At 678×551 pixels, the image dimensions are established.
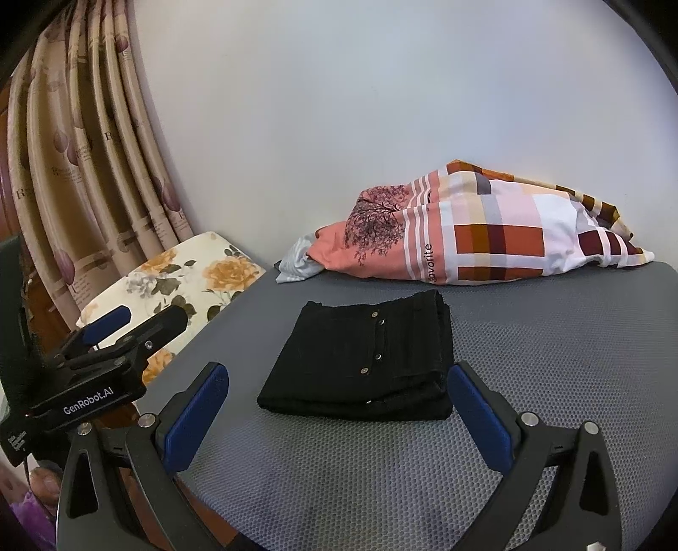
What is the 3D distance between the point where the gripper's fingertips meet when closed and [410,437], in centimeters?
19.9

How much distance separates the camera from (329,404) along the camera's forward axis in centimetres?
30.8

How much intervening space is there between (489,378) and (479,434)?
254 millimetres

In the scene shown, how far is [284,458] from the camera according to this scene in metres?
0.272

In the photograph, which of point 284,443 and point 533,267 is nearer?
point 284,443

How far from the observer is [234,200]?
851mm

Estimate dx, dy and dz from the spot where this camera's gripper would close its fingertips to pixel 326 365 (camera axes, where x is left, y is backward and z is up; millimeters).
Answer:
(18, -227, -71)

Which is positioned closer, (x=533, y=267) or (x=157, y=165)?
(x=533, y=267)

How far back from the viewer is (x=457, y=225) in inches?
16.61

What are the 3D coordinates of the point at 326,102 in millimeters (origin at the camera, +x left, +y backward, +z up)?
(31, -536, 466)

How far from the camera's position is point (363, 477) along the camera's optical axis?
0.743 ft

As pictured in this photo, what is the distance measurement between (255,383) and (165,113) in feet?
3.676

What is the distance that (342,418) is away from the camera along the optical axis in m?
0.303

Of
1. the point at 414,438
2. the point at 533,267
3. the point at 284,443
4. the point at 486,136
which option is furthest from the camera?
the point at 486,136

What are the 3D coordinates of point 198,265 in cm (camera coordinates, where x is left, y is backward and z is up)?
(46.0, -76.6, 7.4)

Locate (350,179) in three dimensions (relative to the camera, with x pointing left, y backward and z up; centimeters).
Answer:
(-3.0, -64.0, 28.2)

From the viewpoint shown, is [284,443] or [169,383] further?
[169,383]

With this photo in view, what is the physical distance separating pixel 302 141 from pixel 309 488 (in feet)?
2.433

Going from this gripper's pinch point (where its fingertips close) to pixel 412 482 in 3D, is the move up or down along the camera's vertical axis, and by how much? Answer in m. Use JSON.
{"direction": "down", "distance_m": 0.161}

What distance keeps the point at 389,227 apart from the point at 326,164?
0.274m

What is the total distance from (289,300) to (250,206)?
1.366ft

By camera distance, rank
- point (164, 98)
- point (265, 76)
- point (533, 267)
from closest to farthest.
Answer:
point (533, 267)
point (265, 76)
point (164, 98)

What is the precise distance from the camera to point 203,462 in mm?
285

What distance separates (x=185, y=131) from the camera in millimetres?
751

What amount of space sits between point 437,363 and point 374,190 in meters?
0.465

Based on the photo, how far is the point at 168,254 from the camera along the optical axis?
751 millimetres

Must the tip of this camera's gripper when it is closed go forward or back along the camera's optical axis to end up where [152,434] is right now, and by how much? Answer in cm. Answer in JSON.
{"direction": "back", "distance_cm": 6.9}
